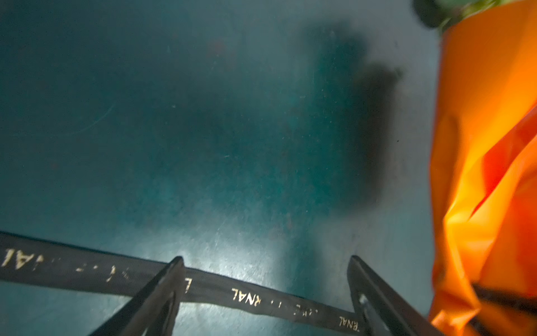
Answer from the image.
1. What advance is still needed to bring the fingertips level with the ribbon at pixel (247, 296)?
Around 51 mm to go.
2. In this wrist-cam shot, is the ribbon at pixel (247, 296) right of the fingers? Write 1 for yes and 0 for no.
0
